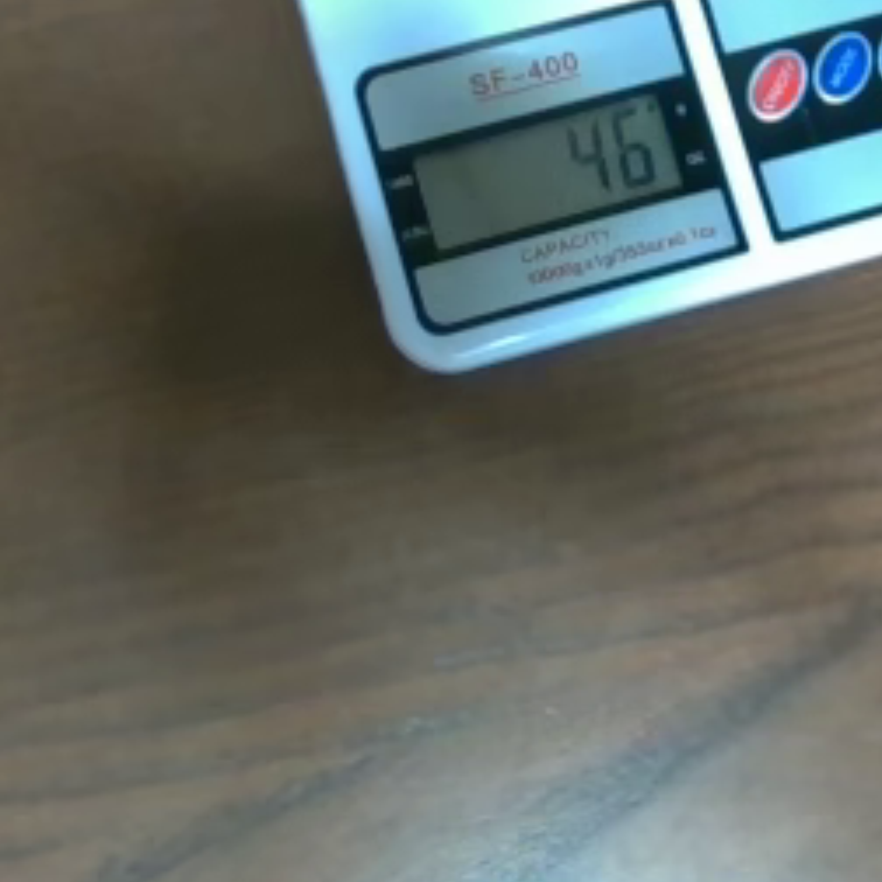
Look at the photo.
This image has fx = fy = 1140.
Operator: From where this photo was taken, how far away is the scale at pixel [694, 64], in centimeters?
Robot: 23.0 cm.
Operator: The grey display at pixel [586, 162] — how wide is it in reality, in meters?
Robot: 0.019 m.
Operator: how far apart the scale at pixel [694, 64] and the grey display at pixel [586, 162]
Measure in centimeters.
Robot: 3.1 cm.
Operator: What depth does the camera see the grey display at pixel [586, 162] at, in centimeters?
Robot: 22.7 cm.
